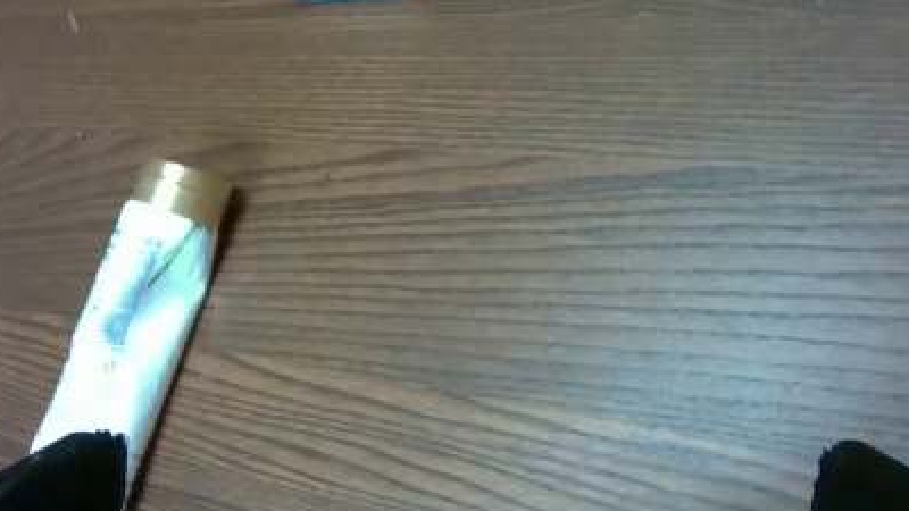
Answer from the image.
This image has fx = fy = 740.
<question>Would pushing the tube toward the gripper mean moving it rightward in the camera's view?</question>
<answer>yes</answer>
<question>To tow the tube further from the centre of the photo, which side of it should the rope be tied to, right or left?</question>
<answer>left</answer>
